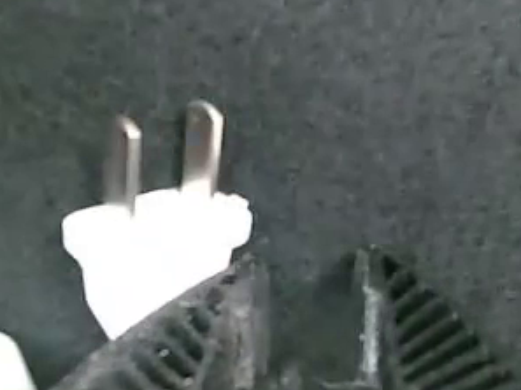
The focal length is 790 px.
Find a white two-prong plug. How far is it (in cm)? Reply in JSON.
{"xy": [146, 248], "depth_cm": 11.6}
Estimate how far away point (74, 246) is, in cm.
11.4
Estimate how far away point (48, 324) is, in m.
0.12
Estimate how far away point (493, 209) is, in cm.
12.5
